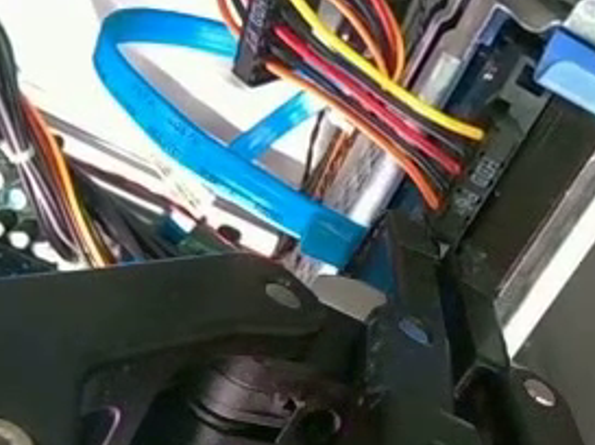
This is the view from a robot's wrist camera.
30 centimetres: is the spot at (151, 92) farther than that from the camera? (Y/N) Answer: N.
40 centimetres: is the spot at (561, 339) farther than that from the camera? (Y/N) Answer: N.
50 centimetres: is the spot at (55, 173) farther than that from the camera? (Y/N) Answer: N.
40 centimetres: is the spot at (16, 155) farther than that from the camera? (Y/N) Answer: N.
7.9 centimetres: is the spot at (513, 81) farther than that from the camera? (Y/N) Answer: Y.
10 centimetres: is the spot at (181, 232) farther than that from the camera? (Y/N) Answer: Y.
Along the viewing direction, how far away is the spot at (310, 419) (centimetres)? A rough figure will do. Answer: 11 centimetres.
